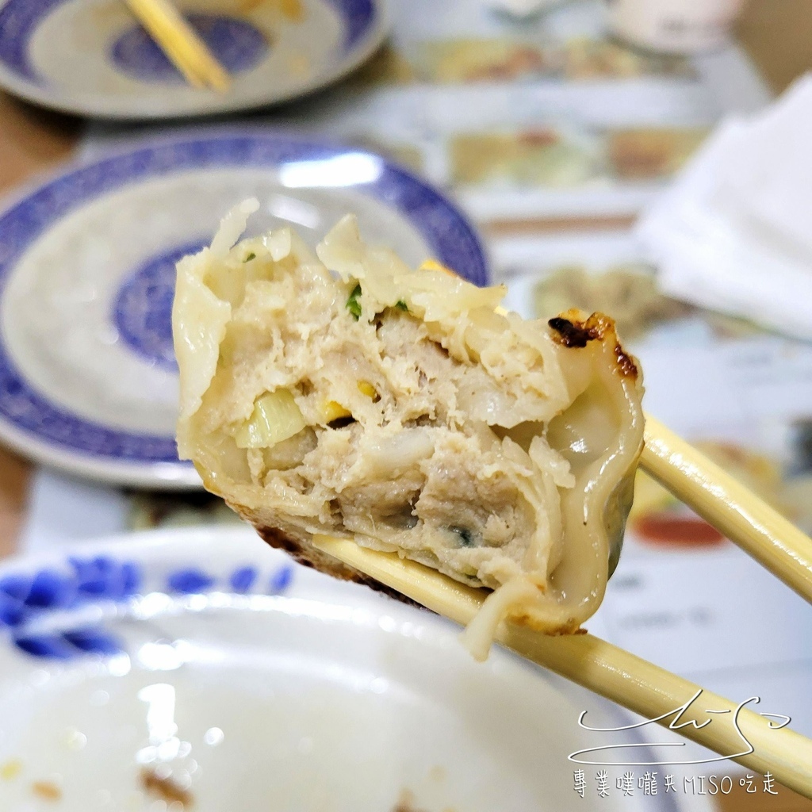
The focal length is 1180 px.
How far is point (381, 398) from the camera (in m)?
0.131
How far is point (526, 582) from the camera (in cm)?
11.7
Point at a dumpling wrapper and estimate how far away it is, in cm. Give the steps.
Location: (406, 419)
Edge pixels: (175, 302), (623, 522)
Size in the image = sqrt((623 - 175)**2 + (522 - 302)**2) = 499 px
Actual size ~ 5.4 cm
Distance = focal length * actual size / size in the image = 1180 * 5.4 / 499 = 12.8 cm
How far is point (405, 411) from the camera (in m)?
0.129
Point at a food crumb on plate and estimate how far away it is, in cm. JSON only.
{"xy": [166, 789], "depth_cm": 16.1}
